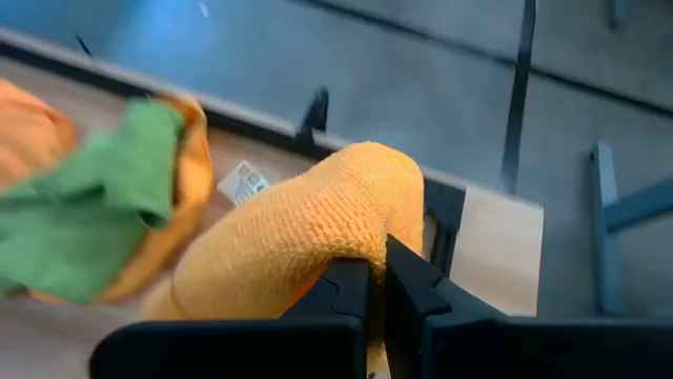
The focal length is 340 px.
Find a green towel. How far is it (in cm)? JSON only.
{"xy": [78, 214], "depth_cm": 34.3}
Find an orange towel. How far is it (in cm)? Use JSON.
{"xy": [323, 216], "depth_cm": 9.3}
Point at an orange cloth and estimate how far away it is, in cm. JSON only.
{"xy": [38, 140], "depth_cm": 38.4}
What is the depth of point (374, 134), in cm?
152.2
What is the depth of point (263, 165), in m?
0.44
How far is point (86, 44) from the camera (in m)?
1.56
